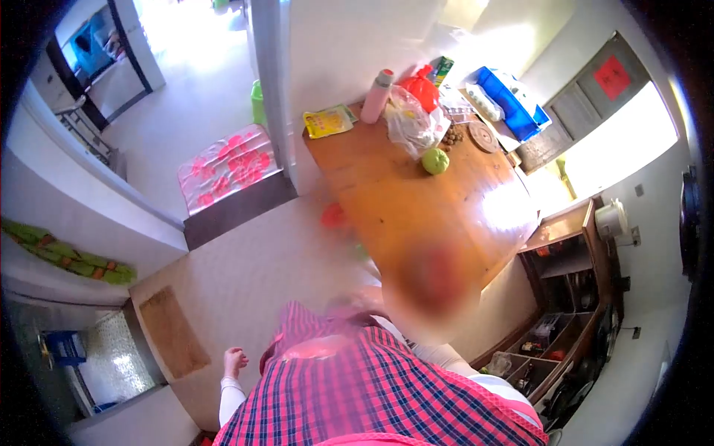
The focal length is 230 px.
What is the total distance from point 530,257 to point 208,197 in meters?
2.551

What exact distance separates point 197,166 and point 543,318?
9.889ft

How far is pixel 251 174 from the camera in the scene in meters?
1.435

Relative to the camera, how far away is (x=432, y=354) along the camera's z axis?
0.378 metres

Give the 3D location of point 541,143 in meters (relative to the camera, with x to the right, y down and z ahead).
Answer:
(1.777, -0.731, 1.450)

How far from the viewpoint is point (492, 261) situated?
2.411 ft

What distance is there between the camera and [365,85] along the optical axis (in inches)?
28.81

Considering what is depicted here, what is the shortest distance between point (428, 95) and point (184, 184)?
1.614 meters

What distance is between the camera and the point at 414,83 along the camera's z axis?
0.779m

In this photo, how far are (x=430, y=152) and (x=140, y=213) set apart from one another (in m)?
1.821

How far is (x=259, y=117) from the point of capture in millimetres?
1472

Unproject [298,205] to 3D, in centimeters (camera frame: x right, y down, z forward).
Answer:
(-31.3, -11.1, 141.6)

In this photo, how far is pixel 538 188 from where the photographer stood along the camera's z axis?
173.3cm

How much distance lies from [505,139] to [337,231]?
3.528 feet

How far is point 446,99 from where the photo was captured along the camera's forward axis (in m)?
0.903

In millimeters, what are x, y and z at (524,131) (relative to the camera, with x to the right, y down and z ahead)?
(1003, -520, 935)

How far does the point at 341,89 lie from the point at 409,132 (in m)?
0.291

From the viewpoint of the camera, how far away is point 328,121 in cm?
76.4
